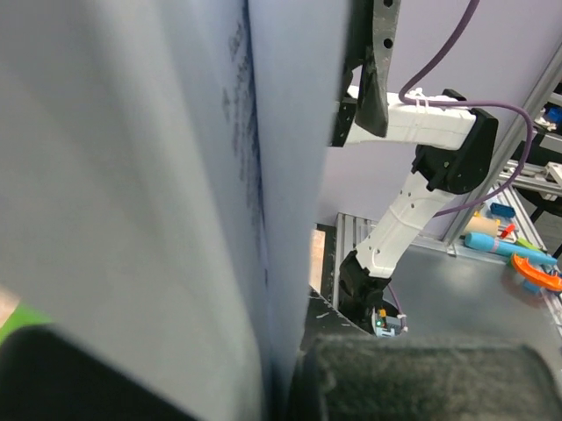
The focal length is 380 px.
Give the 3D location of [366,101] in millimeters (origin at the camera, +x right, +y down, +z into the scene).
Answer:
(65, -83, 288)

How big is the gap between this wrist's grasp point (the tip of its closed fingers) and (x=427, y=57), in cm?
73.8

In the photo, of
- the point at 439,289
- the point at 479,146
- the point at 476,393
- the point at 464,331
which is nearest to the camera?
the point at 476,393

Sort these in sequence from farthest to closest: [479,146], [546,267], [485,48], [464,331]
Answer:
1. [546,267]
2. [464,331]
3. [485,48]
4. [479,146]

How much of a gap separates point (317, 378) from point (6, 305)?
816 mm

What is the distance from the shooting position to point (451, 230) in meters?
0.996

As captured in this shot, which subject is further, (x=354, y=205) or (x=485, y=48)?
(x=354, y=205)

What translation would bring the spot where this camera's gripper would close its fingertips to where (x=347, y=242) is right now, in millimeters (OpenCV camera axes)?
(167, 60, 799)

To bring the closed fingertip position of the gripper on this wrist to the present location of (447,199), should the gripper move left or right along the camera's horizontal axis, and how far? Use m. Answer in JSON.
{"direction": "right", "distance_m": 0.255}

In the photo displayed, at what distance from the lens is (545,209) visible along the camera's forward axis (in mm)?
1483

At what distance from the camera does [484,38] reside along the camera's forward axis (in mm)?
732

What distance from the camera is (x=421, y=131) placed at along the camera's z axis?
486 millimetres

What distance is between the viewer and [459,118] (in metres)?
0.488

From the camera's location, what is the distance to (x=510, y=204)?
121.2cm

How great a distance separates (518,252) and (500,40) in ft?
1.770

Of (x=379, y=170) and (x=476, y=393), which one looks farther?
(x=379, y=170)

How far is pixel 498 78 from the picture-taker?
30.37 inches

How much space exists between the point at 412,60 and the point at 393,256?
1.297ft

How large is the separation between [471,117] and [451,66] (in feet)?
1.123

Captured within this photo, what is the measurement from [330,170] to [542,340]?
23.66 inches

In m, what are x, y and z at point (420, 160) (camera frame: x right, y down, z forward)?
(0.212, -0.077, 0.581)

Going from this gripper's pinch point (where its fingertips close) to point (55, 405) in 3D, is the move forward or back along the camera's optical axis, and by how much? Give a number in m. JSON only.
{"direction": "back", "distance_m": 0.120}

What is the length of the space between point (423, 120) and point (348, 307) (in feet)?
1.331

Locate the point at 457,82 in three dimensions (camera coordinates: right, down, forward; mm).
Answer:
(366, -265, 787)

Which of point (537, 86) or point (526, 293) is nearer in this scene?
point (537, 86)

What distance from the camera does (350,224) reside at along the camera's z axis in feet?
3.305

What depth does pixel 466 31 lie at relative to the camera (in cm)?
72.9
